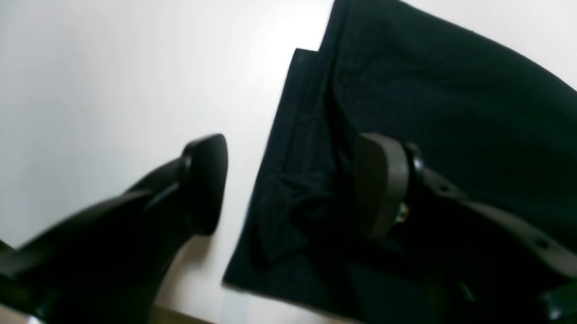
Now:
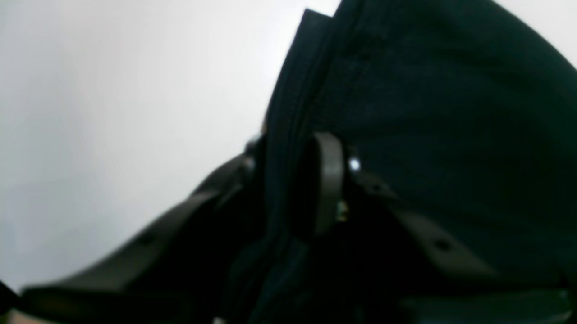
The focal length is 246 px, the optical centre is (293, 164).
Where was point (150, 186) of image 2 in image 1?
hidden
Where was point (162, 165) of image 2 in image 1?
hidden
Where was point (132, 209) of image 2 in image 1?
hidden
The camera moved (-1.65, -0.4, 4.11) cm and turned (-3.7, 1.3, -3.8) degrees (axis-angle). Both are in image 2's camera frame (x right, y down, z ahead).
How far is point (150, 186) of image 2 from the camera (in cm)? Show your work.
Same point in image 1: hidden, so can't triangulate
Estimated depth ≈ 11.5 cm
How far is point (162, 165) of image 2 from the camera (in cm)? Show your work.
Same point in image 1: hidden, so can't triangulate
Estimated depth ≈ 11.5 cm
